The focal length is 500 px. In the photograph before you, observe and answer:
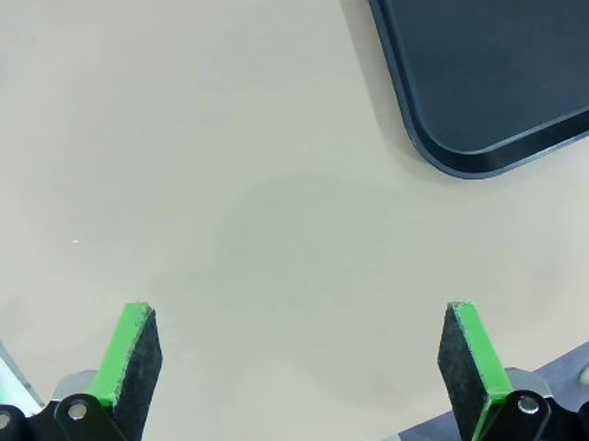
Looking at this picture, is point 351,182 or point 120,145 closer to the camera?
point 120,145

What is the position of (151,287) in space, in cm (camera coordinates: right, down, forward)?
(-9.6, 4.5, 32.5)

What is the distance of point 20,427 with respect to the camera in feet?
0.27

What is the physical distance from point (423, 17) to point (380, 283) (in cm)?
18.6

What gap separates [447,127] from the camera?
0.32 m

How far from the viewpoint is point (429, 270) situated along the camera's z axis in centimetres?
36.1

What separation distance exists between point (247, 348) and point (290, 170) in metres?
0.14

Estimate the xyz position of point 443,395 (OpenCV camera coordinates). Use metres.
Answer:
(0.132, 0.157, 0.417)

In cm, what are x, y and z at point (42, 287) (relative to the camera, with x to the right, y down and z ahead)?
(-17.2, 4.6, 31.1)

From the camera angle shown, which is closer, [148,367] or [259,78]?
[148,367]

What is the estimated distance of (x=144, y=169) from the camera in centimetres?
29.5

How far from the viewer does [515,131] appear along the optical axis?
0.33 meters

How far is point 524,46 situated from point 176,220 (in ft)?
0.85

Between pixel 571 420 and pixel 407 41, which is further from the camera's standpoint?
pixel 407 41

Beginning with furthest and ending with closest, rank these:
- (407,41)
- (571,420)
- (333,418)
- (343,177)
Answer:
(333,418)
(343,177)
(407,41)
(571,420)

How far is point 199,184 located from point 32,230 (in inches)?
4.54

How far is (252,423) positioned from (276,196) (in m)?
0.20

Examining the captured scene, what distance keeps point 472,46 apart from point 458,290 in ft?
0.60

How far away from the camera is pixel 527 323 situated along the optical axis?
0.40 metres

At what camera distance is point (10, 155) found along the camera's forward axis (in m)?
0.28

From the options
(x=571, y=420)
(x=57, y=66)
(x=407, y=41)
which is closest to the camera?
(x=571, y=420)

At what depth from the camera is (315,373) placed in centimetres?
37.8

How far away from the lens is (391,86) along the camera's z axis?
30.3 cm
